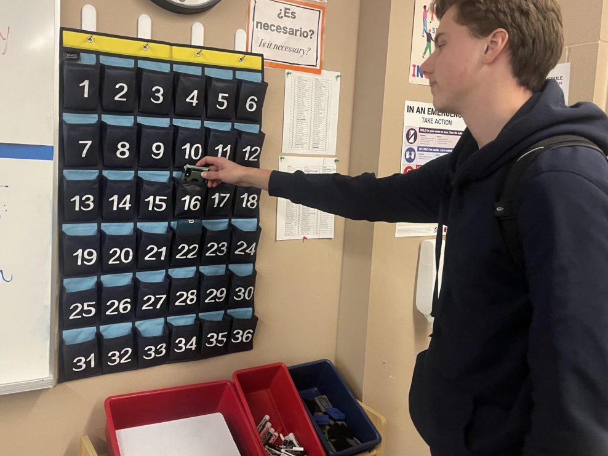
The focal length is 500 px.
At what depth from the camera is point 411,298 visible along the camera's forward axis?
1.76 m

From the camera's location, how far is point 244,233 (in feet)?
4.77

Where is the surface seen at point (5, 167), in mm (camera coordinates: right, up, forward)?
(-688, 139, 1110)

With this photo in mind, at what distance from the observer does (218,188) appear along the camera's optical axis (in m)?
1.40

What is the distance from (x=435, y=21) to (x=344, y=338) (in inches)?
43.5

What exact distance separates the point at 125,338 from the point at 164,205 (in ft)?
1.23

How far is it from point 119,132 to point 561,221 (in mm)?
981

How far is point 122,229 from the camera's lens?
1.28 meters

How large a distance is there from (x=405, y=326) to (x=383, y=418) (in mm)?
330

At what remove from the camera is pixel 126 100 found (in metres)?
1.21

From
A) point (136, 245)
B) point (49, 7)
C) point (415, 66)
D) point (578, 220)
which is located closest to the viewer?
point (578, 220)

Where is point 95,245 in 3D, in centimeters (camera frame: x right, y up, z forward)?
(-53, -5, 124)

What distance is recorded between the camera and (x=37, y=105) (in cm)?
112

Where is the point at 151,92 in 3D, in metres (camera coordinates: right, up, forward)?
(-0.39, 0.34, 1.24)

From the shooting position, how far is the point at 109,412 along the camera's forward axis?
1.27m

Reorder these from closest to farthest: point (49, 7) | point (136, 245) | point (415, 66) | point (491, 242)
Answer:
1. point (491, 242)
2. point (49, 7)
3. point (136, 245)
4. point (415, 66)

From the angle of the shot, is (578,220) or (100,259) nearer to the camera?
(578,220)

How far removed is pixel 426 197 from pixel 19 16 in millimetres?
1038

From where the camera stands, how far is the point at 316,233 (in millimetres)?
1677

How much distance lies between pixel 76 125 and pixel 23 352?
569mm

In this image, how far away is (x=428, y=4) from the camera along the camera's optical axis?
1625 millimetres

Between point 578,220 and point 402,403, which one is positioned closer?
point 578,220

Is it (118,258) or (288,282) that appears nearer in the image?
(118,258)
